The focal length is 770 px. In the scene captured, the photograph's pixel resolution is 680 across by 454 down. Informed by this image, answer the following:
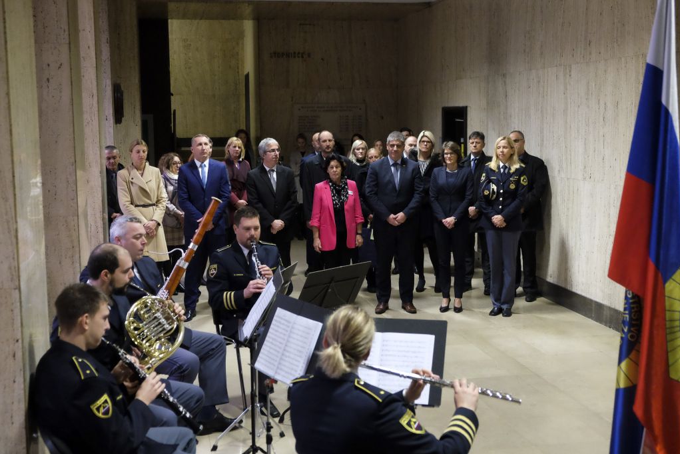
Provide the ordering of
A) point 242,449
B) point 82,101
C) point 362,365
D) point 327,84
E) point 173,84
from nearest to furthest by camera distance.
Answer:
1. point 362,365
2. point 242,449
3. point 82,101
4. point 327,84
5. point 173,84

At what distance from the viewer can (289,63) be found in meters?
13.8

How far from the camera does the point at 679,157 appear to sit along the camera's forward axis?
3380 millimetres

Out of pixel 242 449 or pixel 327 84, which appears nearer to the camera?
pixel 242 449

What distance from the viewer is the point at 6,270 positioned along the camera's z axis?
305 cm

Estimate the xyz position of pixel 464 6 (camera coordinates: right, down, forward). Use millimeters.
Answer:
(1734, -3070, 10656)

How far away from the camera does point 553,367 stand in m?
6.23

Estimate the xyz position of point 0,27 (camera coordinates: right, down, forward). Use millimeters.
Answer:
(-1320, -778, 2981)

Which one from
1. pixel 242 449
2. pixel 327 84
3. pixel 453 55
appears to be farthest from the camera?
pixel 327 84

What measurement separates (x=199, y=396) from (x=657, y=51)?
3001mm

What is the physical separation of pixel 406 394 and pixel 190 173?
5.04 meters

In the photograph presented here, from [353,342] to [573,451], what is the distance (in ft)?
8.22

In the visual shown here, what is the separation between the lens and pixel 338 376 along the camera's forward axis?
276 cm

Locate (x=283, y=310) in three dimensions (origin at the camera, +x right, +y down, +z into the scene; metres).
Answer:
(-0.28, 0.42, 3.83)

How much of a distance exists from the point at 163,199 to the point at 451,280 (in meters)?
3.76

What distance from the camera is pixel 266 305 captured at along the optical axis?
4.22 m

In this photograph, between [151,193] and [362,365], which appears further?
[151,193]

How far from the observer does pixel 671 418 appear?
3365 mm

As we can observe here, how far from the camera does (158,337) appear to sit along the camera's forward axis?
3.93m

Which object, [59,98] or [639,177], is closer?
[639,177]

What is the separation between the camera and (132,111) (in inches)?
476

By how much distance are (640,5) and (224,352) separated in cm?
464

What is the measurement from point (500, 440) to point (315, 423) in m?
2.44
